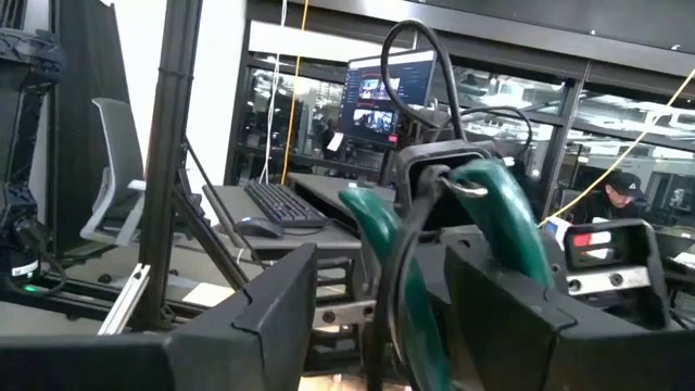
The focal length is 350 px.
Query: Which of the handles at (510, 218) and the point at (349, 102) is at the front, depth-wise? Return JSON.
Result: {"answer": "handles at (510, 218)"}
Query: How distant is the handles at (510, 218) from the point at (90, 42)? In meters, please. Return JSON.
Result: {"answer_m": 2.88}
Query: i need the depth for the point at (301, 86)
In meters, please. Return JSON.
Result: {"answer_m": 3.60}
Query: What is the distance between the camera and the point at (182, 51)? In meters, please. Return JSON.
Result: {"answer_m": 0.48}
Query: I'm wondering how far the point at (115, 129) is from the point at (349, 102). In meters, please. Return JSON.
Result: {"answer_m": 1.31}
